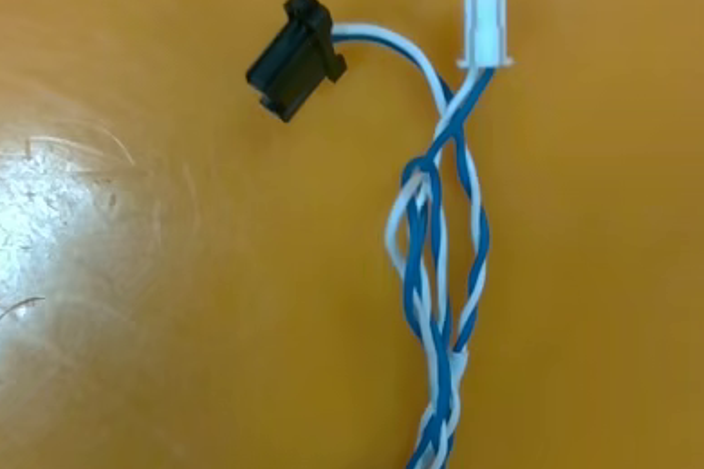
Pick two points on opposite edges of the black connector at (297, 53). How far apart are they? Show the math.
Real size ≈ 1.1 cm
Edge pixels: (258, 93), (331, 20)
Size in the image = √((331 - 258)² + (93 - 20)²) = 103 px
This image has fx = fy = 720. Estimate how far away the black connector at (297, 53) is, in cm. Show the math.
Distance = focal length · real size / size in the image = 720 · 1.1 / 103 = 7.7 cm
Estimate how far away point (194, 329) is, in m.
0.101
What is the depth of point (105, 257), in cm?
9.6
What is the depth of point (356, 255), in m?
0.096
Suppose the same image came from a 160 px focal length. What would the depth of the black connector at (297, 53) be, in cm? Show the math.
Distance = focal length · real size / size in the image = 160 · 1.1 / 103 = 1.7 cm
